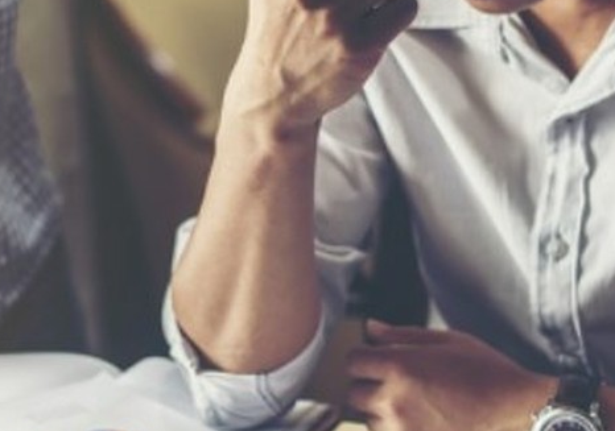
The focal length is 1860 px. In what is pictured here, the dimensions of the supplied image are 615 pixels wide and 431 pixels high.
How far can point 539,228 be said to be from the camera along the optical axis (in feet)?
5.16

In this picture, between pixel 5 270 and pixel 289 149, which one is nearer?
pixel 289 149

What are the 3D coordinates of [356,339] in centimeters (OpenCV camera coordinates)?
(7, 16, 247)

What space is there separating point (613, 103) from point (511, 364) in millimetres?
253

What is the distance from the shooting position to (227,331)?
150cm

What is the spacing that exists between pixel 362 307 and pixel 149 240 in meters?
1.28

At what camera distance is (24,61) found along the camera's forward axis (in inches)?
121

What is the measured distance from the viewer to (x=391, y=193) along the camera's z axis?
1743 mm

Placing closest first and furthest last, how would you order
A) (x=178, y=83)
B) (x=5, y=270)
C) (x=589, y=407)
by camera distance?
(x=589, y=407) < (x=5, y=270) < (x=178, y=83)

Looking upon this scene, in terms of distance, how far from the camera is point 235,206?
150 centimetres

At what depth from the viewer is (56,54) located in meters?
3.16

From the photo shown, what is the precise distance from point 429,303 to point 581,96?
37cm

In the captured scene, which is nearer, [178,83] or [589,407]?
[589,407]

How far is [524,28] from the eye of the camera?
5.13ft

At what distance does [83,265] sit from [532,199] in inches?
69.5

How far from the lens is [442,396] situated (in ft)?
4.55

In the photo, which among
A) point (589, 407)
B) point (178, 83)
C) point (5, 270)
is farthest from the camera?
point (178, 83)

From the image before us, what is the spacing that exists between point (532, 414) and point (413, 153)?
1.13 feet

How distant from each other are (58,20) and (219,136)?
1.72m

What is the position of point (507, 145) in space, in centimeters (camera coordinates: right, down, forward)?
(17, -6, 160)

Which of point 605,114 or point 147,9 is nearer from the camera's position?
point 605,114

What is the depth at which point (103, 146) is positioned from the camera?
125 inches

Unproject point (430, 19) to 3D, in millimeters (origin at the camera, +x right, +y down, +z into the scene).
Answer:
(106, -169, 1598)
